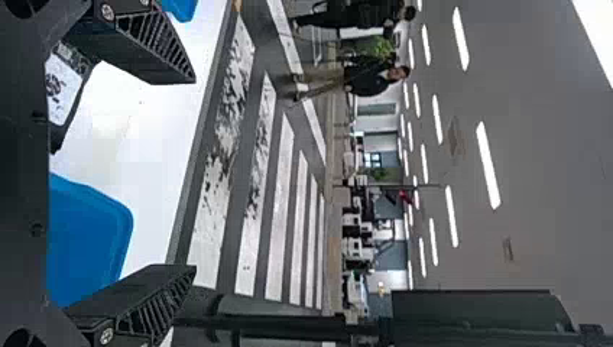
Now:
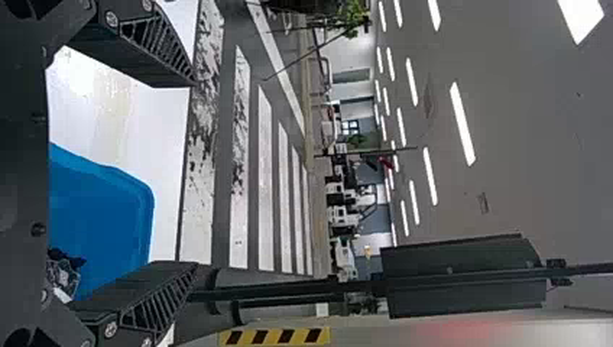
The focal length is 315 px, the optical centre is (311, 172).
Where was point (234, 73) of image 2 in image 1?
[260, 99]
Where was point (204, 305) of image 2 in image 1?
[204, 332]
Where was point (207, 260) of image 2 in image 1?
[212, 284]
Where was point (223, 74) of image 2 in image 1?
[249, 99]
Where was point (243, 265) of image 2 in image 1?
[249, 292]
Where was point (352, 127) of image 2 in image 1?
[374, 160]
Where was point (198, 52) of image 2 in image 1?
[226, 77]
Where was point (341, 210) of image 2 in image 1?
[357, 243]
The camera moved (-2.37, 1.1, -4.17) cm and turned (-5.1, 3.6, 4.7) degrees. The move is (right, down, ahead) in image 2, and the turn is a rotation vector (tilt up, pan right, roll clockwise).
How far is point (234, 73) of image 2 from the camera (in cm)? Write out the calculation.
Same point in image 1: (260, 99)
Lens distortion: small
Without the rotation = (260, 99) rotated by (5.1, -3.6, -4.7) degrees = (231, 73)
Shift in x = 231 - 234 = -3 px, too small to triangulate
Depth: about 314.0 cm
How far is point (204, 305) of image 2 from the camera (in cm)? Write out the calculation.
Same point in image 1: (204, 332)
Lens distortion: small
Without the rotation = (204, 332) rotated by (5.1, -3.6, -4.7) degrees = (199, 310)
Shift in x = 199 - 204 = -5 px, too small to triangulate
Depth: about 210.6 cm
